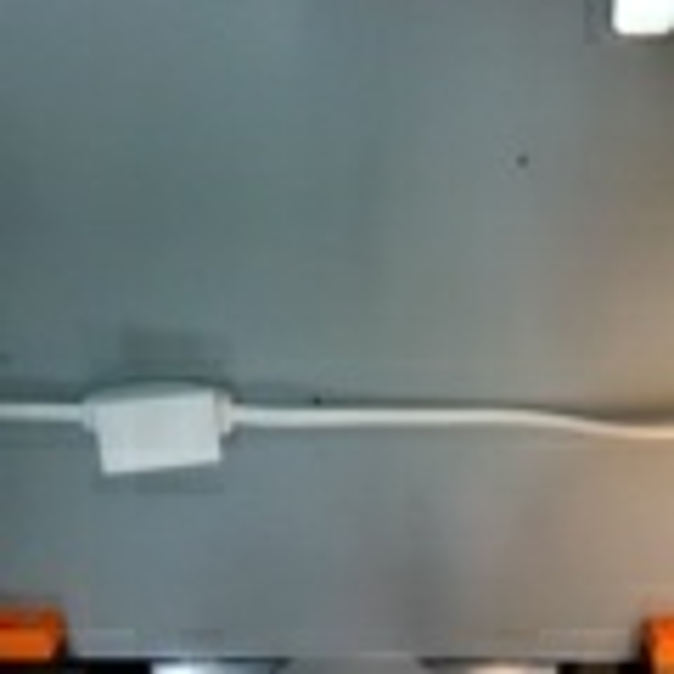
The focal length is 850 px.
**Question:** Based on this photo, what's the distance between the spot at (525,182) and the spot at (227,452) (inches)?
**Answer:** 6.4 inches.

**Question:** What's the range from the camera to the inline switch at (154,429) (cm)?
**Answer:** 32.3 centimetres.

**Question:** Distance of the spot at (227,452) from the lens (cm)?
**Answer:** 35.6 centimetres.

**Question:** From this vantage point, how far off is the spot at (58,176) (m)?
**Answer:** 0.318 metres.

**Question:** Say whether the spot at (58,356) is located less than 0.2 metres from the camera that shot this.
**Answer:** No.

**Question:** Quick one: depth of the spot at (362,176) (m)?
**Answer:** 0.318 metres.

